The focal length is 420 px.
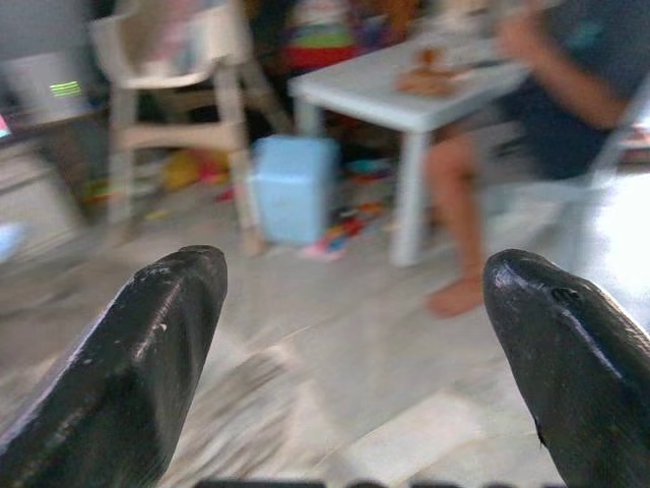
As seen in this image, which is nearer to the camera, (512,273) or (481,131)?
(512,273)

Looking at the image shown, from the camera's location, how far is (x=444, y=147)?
95.7 cm

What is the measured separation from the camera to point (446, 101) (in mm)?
1006

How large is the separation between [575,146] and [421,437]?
2.368 ft

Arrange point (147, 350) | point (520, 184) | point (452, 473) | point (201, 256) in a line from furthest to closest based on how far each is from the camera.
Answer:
point (520, 184) > point (452, 473) > point (201, 256) > point (147, 350)

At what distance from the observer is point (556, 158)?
3.073 ft

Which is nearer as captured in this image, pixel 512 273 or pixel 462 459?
pixel 512 273

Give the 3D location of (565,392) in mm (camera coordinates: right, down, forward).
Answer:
(40, 25, 70)

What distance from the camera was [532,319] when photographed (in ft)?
0.257

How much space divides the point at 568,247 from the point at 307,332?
2.354 ft

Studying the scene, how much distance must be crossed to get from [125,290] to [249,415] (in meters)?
0.925

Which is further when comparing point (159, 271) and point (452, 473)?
point (452, 473)

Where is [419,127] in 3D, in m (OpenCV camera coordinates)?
(0.217, -0.269, 0.966)

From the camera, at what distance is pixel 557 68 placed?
86.9cm

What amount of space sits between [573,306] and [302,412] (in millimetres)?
915

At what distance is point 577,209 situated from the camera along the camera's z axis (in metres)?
1.008

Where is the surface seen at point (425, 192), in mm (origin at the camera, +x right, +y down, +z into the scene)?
(253, -130, 1072)

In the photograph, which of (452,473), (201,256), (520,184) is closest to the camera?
(201,256)

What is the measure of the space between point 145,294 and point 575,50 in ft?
3.547

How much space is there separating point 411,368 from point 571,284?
94.7 cm

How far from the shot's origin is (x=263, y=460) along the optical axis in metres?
0.838

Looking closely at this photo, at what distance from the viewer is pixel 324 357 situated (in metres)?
1.003

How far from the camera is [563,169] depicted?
37.55 inches
